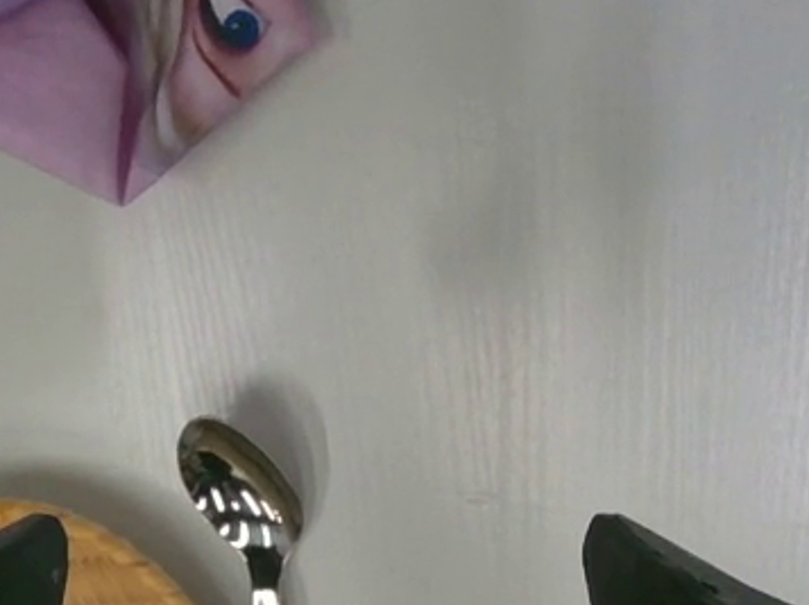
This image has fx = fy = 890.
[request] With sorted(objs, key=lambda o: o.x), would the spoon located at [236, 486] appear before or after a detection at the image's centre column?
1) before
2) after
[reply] 1) before
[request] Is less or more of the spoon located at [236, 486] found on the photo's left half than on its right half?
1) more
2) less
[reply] 1) more
